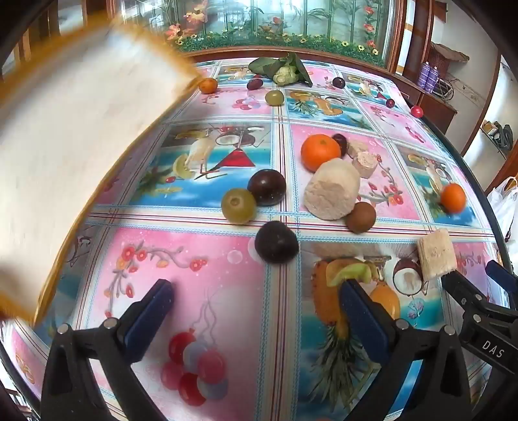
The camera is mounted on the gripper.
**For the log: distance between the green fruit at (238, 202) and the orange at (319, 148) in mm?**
Roughly 84 millimetres.

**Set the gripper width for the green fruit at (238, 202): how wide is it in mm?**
Roughly 22 millimetres.

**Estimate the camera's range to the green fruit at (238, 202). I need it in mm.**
Roughly 120 millimetres.

